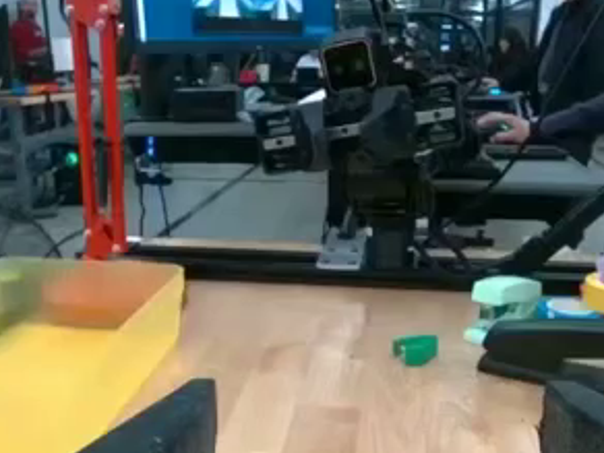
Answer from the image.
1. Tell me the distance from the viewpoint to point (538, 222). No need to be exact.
106 cm.
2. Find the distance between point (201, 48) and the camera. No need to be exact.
117 cm.
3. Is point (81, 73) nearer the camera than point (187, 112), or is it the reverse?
Point (81, 73).
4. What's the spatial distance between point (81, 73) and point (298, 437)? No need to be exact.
42 cm.
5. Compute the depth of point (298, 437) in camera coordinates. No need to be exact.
45 cm.
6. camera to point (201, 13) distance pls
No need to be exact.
117 cm.
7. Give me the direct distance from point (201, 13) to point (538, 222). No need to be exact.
66 cm.
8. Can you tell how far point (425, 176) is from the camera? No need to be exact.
73 cm.
